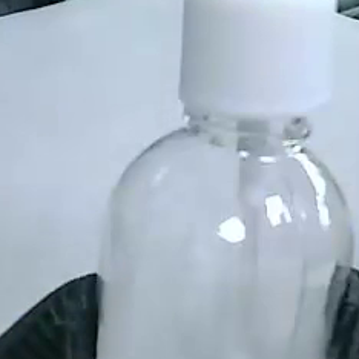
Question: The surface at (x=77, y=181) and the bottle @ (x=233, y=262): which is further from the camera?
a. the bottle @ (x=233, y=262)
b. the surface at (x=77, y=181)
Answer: b.

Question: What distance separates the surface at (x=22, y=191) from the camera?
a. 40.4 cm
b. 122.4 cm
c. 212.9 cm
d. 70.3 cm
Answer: a.

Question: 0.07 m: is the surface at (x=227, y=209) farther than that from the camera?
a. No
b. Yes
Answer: b.

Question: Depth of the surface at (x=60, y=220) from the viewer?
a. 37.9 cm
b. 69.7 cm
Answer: a.

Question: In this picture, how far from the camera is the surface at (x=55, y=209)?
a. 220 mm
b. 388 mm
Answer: b.

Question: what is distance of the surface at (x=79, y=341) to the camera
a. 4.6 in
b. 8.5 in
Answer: a.

